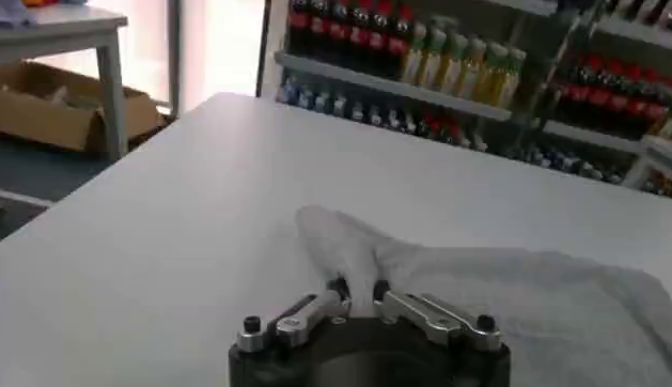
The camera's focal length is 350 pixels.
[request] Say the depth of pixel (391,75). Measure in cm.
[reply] 128.6 cm
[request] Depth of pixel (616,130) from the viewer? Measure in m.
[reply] 1.317 m
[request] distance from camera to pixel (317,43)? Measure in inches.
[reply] 49.8 in
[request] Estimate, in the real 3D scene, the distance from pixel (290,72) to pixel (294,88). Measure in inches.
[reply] 5.1 in
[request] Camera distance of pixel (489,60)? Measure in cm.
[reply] 124.8 cm
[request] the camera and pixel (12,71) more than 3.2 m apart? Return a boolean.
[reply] false
